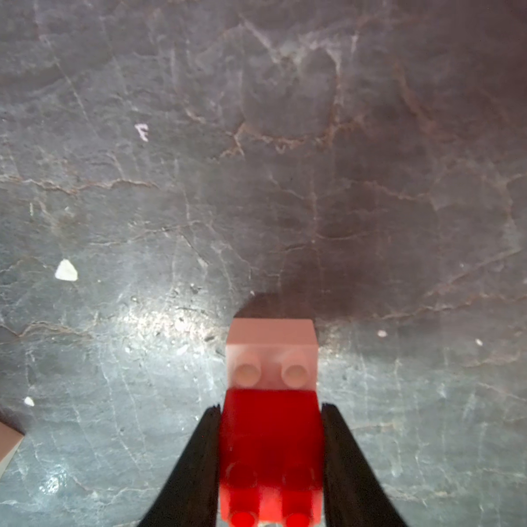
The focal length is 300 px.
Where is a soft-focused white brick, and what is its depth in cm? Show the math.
Location: (272, 351)
Endpoints: (225, 353), (317, 355)
Size in the image = √((317 − 225)² + (355 − 353)²) = 92 px
Real size ≈ 3.2 cm
Depth = focal length × real size ÷ size in the image = 300 × 3.2 ÷ 92 = 10.4 cm
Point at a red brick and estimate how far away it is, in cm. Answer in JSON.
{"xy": [272, 456], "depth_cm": 8.5}
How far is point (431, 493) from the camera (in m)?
0.138
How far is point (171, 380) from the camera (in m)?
0.127
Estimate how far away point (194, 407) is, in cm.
13.0
